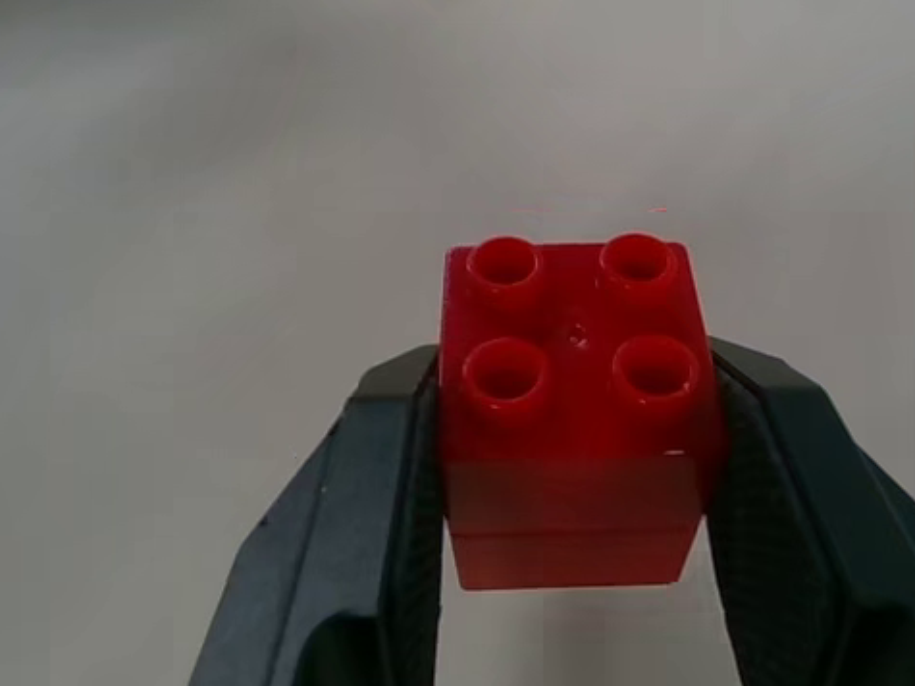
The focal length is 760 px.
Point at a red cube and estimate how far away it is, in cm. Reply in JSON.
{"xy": [576, 409], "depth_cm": 8.0}
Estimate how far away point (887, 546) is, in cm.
6.1
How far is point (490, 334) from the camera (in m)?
0.09
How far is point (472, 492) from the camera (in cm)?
8.1
